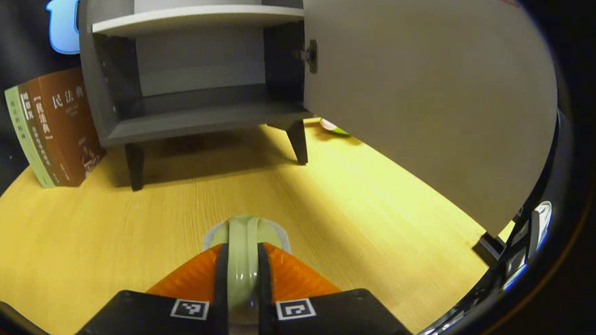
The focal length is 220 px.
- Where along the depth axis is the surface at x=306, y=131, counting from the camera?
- 0.594 metres
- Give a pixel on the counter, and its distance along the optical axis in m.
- x=352, y=202, 0.376 metres
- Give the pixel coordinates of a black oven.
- Not in view
